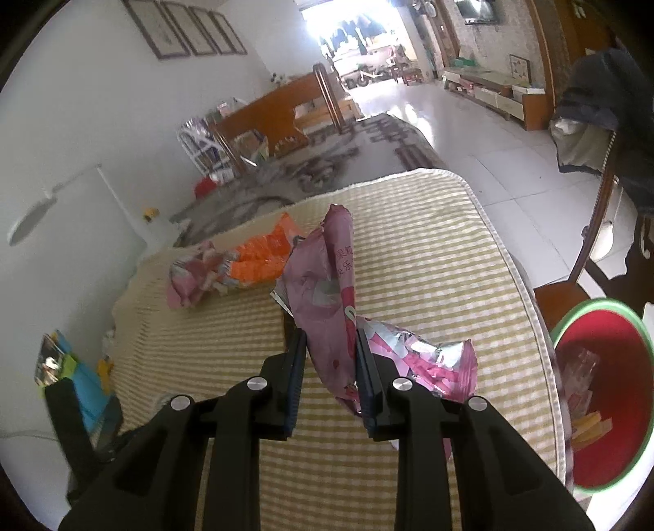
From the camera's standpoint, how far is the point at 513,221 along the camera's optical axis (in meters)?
1.064

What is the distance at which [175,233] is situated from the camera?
595 mm

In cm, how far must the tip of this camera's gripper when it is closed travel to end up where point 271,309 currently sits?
17.9

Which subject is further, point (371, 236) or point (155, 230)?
point (155, 230)

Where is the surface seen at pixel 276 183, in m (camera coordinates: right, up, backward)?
(-0.117, 0.212, -0.544)

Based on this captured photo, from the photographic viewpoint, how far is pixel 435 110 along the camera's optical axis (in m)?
2.320

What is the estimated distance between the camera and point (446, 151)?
5.612ft

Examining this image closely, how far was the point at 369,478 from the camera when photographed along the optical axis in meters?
0.141

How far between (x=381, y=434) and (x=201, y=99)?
184.2cm

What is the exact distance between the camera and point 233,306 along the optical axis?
12.95 inches

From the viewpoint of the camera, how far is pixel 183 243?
58.4 centimetres

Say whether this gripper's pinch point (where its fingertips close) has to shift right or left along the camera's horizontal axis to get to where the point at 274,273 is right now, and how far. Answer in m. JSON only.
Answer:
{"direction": "left", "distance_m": 0.058}

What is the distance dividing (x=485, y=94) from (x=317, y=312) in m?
3.081

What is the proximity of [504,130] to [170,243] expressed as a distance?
257.5 cm

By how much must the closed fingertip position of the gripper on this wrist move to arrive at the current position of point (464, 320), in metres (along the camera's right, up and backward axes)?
(0.115, -0.002, -0.060)

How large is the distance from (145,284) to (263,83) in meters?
3.091

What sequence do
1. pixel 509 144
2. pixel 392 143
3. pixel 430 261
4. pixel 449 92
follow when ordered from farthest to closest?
1. pixel 449 92
2. pixel 509 144
3. pixel 392 143
4. pixel 430 261

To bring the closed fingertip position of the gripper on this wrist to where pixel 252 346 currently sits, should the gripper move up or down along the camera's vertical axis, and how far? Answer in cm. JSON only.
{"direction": "down", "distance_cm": 4.5}

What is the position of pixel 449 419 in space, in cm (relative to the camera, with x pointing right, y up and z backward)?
(3.7, -4.4, -6.1)

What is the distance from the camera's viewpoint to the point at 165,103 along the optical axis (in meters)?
0.875

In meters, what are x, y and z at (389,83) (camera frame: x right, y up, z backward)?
(1.182, 3.631, -3.634)

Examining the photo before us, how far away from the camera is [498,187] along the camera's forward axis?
124.8 cm

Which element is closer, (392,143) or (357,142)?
(392,143)

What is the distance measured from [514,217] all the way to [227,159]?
5.068ft

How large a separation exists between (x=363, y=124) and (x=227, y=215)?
0.421m

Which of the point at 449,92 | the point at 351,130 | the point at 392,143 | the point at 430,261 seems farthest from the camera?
the point at 449,92

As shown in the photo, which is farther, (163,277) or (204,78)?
(204,78)
